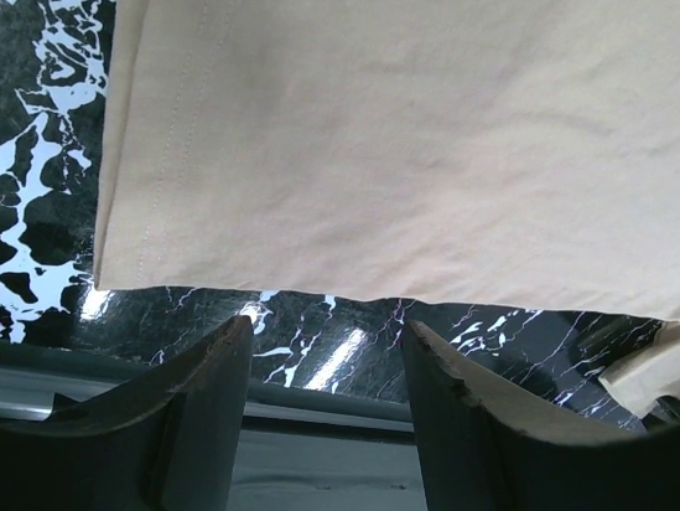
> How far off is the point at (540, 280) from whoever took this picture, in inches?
11.4
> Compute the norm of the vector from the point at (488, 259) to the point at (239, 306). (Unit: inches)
5.2
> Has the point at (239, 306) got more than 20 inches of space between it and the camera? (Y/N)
N
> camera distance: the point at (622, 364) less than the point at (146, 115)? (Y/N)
N
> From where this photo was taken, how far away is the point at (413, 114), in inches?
7.5
